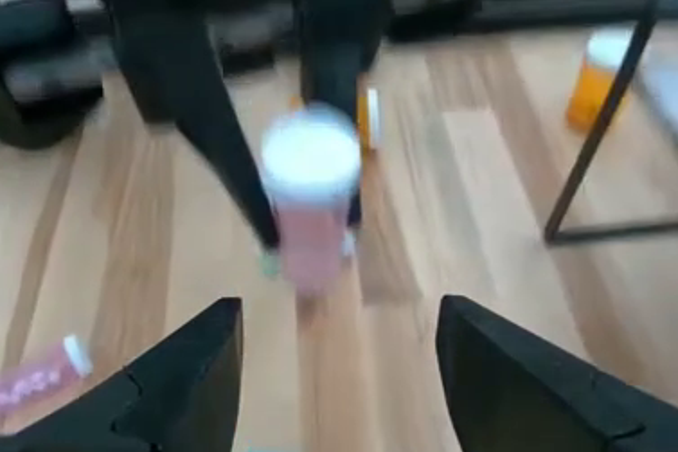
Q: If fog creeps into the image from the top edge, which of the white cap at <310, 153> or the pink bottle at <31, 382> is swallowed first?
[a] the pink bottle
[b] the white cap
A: b
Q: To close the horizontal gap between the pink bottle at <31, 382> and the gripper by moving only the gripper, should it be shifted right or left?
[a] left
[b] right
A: a
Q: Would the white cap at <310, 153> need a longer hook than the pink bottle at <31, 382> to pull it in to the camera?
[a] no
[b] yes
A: a
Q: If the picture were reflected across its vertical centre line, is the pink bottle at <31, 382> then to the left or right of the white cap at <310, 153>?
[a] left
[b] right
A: b
